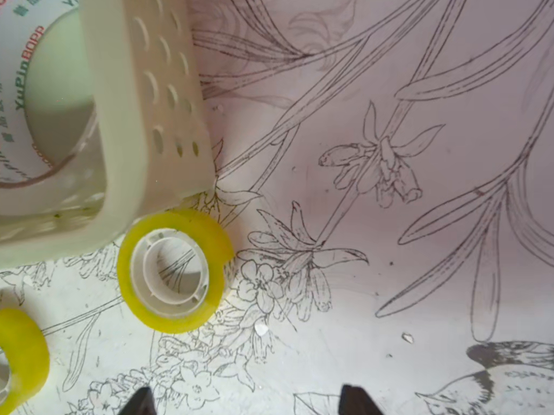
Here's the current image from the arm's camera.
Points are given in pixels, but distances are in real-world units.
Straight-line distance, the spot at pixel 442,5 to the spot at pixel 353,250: 9 cm.
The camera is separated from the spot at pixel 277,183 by 15 cm.
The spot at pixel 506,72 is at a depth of 14 cm.
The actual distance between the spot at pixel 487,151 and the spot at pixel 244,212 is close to 10 cm.
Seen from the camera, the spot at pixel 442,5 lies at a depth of 14 cm.
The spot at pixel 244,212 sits 16 cm from the camera.
